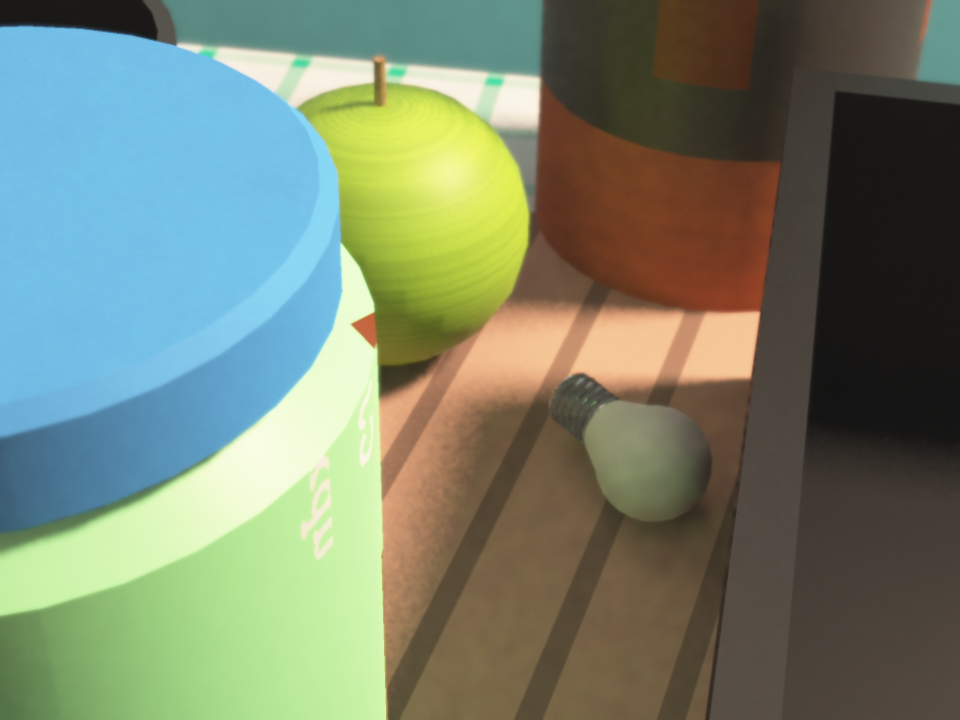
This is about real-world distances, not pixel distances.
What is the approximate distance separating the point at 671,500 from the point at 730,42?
0.098 metres

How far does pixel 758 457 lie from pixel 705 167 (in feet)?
0.480

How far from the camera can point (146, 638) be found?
0.532ft

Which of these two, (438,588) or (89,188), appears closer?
(89,188)

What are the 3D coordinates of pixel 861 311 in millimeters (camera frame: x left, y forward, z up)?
(-78, 336, 10)

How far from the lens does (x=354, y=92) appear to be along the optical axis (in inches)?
13.56

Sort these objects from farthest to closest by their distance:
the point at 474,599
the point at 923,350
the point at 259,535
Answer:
the point at 923,350 → the point at 474,599 → the point at 259,535

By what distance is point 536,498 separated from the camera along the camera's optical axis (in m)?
0.329

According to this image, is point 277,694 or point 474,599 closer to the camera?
point 277,694

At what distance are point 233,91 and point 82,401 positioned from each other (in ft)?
0.189

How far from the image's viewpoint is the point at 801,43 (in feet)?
1.117

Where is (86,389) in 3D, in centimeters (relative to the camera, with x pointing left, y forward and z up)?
(3.5, 14.9, -0.3)

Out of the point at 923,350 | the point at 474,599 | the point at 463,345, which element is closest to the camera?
the point at 474,599

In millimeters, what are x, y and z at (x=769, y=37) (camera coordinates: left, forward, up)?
(-59, 339, 66)

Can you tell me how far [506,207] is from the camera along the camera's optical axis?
0.339m

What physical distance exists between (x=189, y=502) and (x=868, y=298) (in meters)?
0.205

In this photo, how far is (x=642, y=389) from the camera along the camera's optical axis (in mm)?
357

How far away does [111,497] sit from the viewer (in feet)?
0.509

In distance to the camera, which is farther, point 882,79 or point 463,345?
point 463,345

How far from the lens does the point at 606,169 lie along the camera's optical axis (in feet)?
1.218

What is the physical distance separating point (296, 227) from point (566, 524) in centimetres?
16.3

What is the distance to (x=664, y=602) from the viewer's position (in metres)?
0.306

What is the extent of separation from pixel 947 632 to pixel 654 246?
11.7 centimetres
